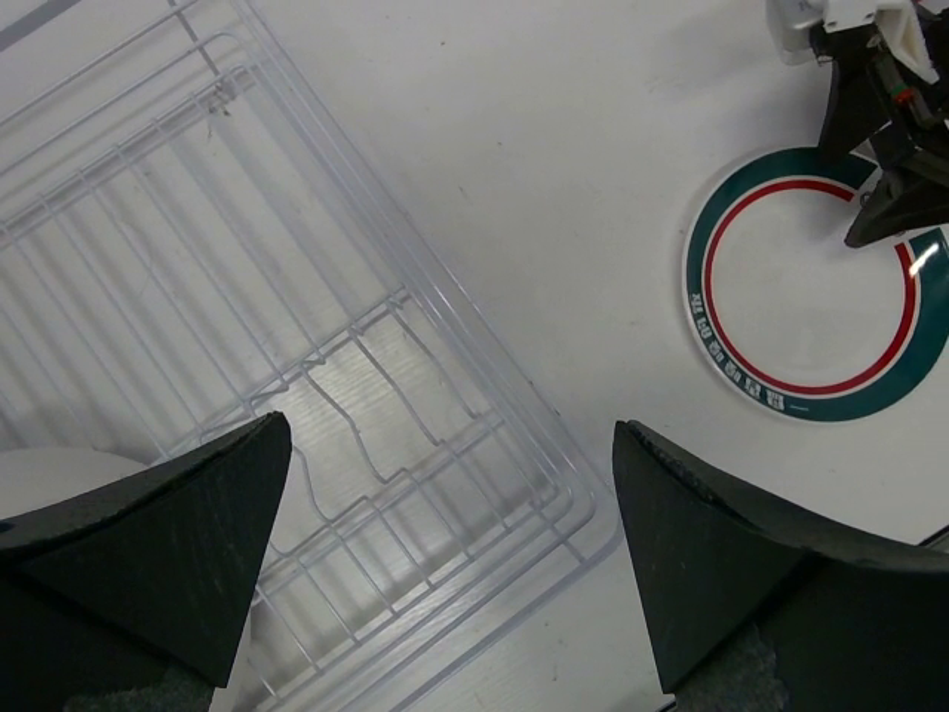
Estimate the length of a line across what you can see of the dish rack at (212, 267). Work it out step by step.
True size ≈ 49.5 cm
Opposite edges: (32, 98), (455, 671)
Apparent size = √((455 - 32)² + (671 - 98)²) = 712 px
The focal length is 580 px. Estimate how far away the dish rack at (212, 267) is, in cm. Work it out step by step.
Depth = focal length · true size / apparent size = 580 · 49.5 / 712 = 40.3 cm
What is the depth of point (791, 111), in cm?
43.3
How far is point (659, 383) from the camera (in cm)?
41.2
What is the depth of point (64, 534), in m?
0.07
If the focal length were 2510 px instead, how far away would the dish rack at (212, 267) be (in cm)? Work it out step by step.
Depth = focal length · true size / apparent size = 2510 · 49.5 / 712 = 174.5 cm
